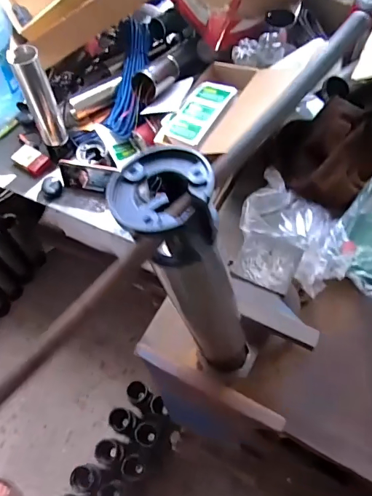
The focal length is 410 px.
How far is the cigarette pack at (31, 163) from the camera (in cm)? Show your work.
Edge pixels: (16, 150), (46, 170)
True size ≈ 9.6 cm
Size in the image = sqrt((46 - 16)^2 + (170 - 150)^2) = 36 px
Distance = focal length * true size / size in the image = 410 * 9.6 / 36 = 109.3 cm
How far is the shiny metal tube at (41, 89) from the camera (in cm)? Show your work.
Edge pixels: (18, 45), (57, 146)
True size ≈ 25.7 cm
Size in the image = sqrt((57 - 18)^2 + (146 - 45)^2) = 108 px
Distance = focal length * true size / size in the image = 410 * 25.7 / 108 = 97.6 cm
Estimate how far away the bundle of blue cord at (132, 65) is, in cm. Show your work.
Edge pixels: (145, 23), (116, 137)
True size ≈ 30.6 cm
Size in the image = sqrt((145 - 116)^2 + (137 - 23)^2) = 118 px
Distance = focal length * true size / size in the image = 410 * 30.6 / 118 = 106.3 cm
